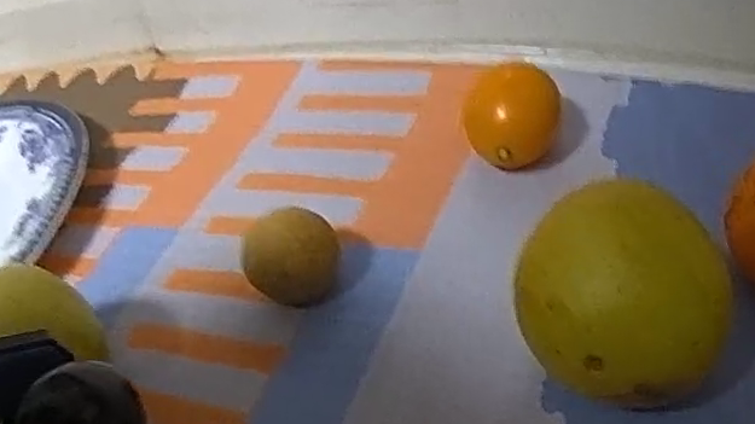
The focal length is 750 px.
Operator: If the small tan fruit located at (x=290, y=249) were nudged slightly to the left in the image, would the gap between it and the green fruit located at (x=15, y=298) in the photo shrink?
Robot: yes
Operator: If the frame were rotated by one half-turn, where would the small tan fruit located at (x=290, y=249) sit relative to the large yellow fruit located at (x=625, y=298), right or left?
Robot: right
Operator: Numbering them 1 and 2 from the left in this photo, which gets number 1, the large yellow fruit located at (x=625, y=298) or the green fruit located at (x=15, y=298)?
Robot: the green fruit
